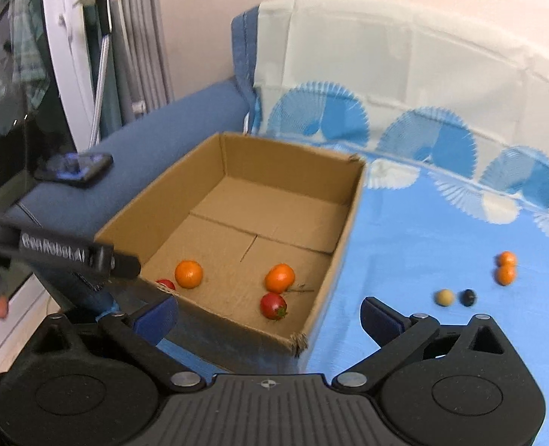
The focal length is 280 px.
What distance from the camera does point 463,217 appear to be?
50.8 centimetres

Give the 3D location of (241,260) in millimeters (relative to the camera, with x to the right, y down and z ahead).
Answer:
(-49, 55, 417)

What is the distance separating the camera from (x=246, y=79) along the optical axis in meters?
0.700

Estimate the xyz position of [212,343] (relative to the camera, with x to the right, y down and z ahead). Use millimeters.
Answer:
(-65, 126, 274)

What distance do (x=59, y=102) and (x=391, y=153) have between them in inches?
47.49

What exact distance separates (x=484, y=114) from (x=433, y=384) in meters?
0.729

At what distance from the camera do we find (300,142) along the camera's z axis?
0.731 m

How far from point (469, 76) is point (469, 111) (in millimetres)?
88

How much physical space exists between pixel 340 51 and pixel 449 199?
0.433 meters

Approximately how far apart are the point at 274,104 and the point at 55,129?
1.236 m

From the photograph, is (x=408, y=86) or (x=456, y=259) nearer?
(x=456, y=259)

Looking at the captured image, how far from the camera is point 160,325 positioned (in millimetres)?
107

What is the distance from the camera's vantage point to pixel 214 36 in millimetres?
830

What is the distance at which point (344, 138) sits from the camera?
2.248ft

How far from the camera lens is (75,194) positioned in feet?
1.116

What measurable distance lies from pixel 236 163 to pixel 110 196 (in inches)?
10.09

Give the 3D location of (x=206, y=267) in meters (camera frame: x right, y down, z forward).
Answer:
(-0.099, 0.065, 0.406)

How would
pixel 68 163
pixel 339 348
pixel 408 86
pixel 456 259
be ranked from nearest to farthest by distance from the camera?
pixel 339 348, pixel 68 163, pixel 456 259, pixel 408 86

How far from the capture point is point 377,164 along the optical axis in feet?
2.130

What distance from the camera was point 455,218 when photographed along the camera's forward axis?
0.508 m

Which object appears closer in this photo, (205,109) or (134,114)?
(205,109)

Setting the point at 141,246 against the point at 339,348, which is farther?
the point at 141,246

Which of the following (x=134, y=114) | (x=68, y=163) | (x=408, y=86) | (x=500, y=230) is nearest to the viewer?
(x=68, y=163)
